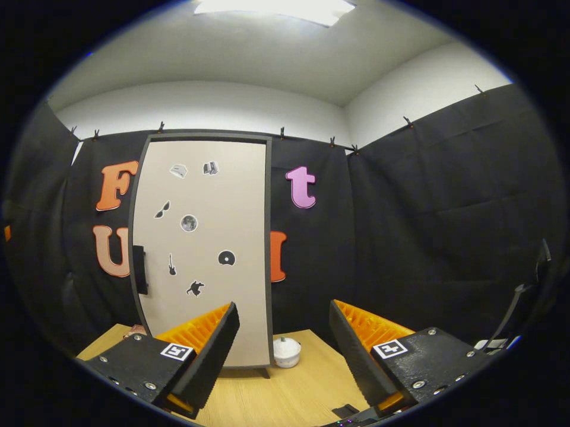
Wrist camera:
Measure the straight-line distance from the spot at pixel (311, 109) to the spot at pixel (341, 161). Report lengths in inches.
Approx. 51.3 inches
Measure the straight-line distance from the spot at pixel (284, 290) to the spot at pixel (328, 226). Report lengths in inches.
Approx. 20.6 inches
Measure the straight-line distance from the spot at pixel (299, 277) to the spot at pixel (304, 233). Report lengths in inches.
Approx. 11.9 inches
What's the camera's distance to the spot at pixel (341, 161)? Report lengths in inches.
Approx. 53.1 inches
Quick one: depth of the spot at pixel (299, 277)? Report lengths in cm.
Approx. 107.0 centimetres
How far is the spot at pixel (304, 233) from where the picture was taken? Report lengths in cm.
Approx. 113.9 centimetres
